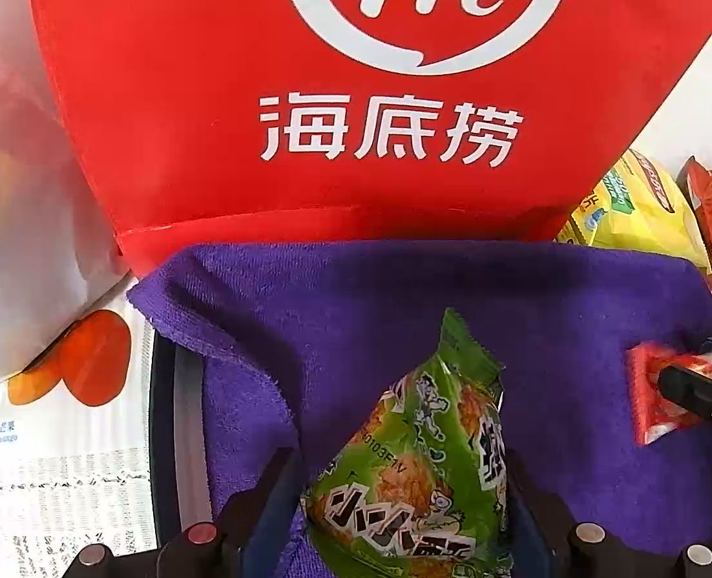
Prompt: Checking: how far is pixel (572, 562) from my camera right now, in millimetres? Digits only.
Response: 55

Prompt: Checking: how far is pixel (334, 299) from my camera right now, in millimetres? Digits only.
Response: 177

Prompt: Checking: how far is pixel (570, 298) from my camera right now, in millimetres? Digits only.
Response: 203

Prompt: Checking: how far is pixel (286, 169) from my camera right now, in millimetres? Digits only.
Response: 141

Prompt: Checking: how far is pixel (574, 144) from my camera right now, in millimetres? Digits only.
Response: 144

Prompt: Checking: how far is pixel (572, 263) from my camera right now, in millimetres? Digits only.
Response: 193

